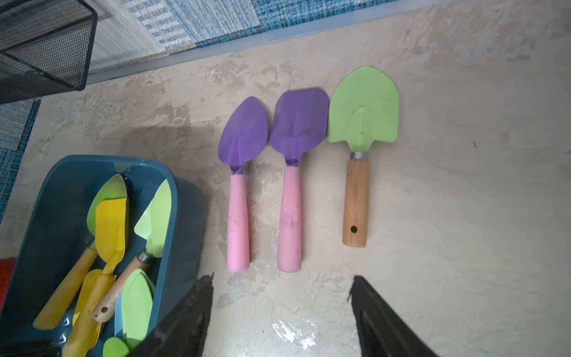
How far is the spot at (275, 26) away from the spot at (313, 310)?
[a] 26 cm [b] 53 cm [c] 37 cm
c
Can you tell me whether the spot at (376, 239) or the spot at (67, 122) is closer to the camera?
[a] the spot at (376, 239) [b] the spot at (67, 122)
a
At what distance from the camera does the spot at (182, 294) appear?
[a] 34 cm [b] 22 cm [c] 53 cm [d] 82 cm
b
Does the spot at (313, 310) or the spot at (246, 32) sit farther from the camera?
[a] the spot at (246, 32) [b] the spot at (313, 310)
a
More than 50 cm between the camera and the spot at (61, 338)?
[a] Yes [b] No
b
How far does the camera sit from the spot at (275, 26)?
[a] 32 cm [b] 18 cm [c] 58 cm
a
